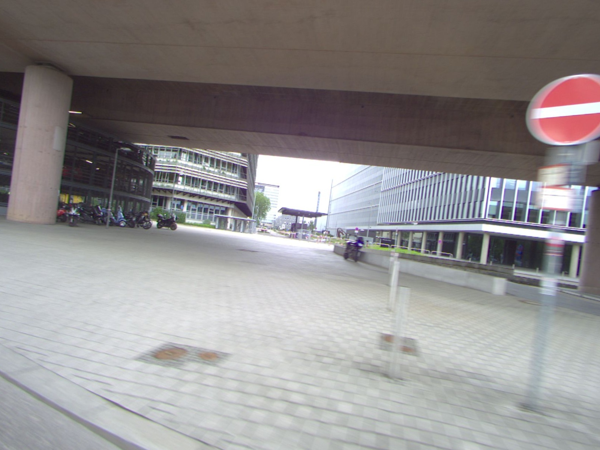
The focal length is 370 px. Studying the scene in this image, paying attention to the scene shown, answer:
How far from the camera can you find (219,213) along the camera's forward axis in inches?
2943

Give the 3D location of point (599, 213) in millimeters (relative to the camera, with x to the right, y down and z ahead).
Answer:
(20876, -731, 26613)

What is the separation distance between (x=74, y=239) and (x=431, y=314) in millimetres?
11529

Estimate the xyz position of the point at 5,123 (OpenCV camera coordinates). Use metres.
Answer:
(-16.98, -5.60, 20.92)

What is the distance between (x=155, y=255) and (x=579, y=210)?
32.7ft

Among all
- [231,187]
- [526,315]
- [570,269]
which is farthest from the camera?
[231,187]

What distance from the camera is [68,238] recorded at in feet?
41.4

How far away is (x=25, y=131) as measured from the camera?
674 inches

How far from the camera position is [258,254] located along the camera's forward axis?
15.6 m

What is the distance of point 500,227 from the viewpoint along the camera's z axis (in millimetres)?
52246

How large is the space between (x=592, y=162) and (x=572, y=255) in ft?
194

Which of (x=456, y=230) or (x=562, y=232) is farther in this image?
(x=456, y=230)

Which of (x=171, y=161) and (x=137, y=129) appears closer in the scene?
(x=137, y=129)

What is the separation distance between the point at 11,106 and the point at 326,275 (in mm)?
21706

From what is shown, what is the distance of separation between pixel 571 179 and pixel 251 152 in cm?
2995

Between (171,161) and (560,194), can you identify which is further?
(171,161)

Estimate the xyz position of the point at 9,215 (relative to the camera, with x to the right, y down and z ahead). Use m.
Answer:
(-13.84, -0.44, 17.14)

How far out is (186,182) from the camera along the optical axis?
6836 centimetres

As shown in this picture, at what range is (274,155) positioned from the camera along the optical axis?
3206 cm

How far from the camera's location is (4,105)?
20.8 meters

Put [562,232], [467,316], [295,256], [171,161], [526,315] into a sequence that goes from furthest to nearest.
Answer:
[171,161], [295,256], [526,315], [467,316], [562,232]

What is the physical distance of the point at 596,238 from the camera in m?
26.6

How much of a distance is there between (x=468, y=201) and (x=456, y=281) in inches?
1960
